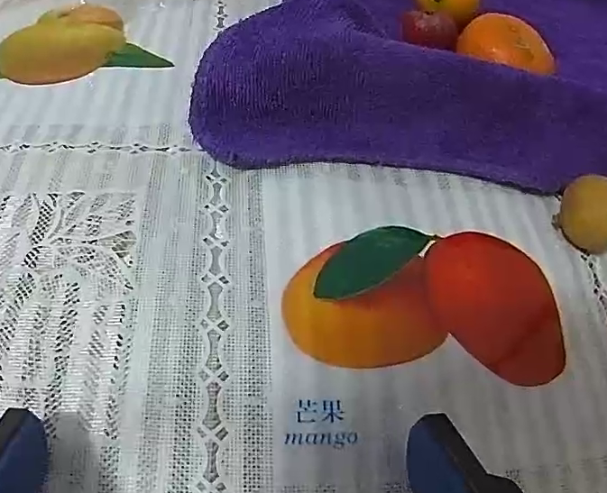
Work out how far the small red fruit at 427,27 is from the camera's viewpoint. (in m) 0.213 m
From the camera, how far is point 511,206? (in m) 0.179 m
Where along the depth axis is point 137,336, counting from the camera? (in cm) 12.8 cm
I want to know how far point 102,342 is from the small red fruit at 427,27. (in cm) 17.5 cm
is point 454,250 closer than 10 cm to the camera no
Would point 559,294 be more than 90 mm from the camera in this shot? yes
